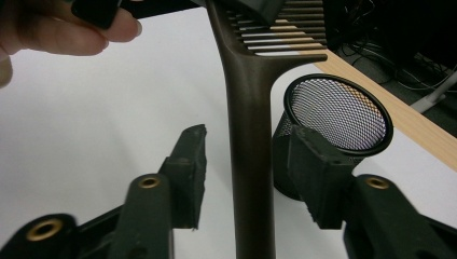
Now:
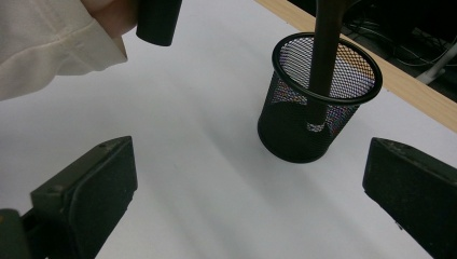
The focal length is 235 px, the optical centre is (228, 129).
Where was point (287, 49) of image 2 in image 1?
[298, 89]
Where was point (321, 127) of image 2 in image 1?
hidden
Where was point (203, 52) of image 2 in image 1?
[211, 77]
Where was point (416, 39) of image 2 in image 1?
[418, 63]
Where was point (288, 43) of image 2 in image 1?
[300, 84]
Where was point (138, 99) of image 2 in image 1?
[144, 124]
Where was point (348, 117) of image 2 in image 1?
[357, 163]
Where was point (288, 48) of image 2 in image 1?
[300, 88]
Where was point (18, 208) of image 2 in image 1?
hidden
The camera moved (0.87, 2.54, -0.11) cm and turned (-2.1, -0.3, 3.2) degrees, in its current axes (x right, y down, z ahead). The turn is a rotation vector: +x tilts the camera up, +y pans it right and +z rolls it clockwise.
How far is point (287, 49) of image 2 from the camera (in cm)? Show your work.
In image 1: (298, 89)
Lens distortion: small
With the camera's turn undone = (298, 89) rotated by (2.1, 0.3, -3.2) degrees = (297, 76)
Disparity in y = 76 − 49 = 27 px
Pixels from centre = 76 − 129 = -53 px
Depth = (focal length × move down − pixels from centre × move ahead) ÷ disparity = (235 × 2.54 − (-53) × (-0.11)) ÷ 27 = (596.9 − 5.83) ÷ 27 = 591.07 ÷ 27 = 21.9 cm
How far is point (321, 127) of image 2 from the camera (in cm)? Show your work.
In image 1: hidden, so can't triangulate
Depth by eye ≈ 20.0 cm
